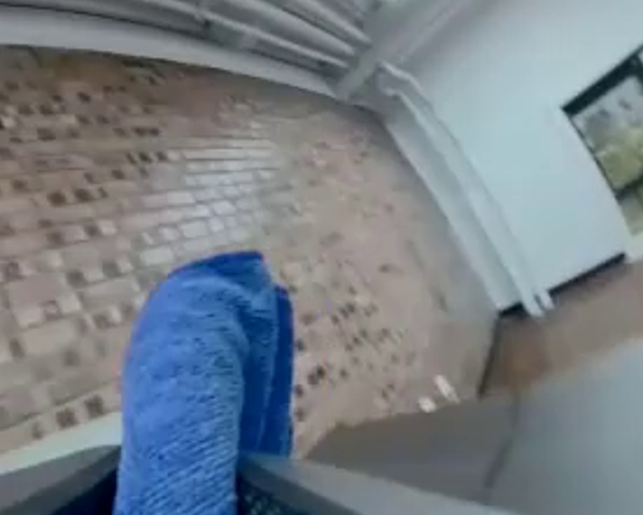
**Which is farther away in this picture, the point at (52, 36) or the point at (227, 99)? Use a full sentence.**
Out of the point at (52, 36) and the point at (227, 99), the one further from the camera is the point at (227, 99).

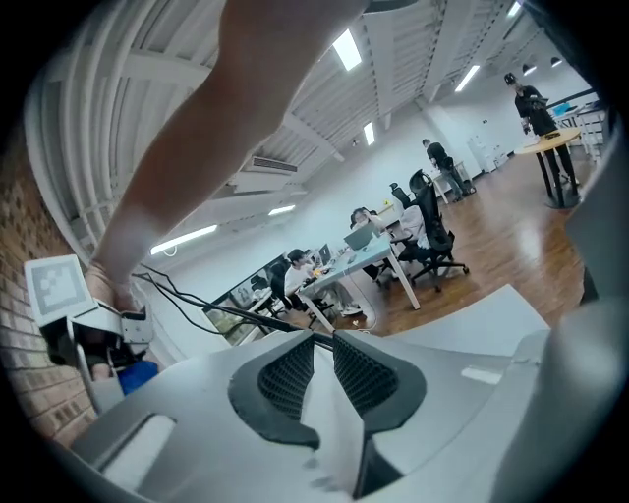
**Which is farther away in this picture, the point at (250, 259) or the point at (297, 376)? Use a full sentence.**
Out of the point at (250, 259) and the point at (297, 376), the one further from the camera is the point at (250, 259).

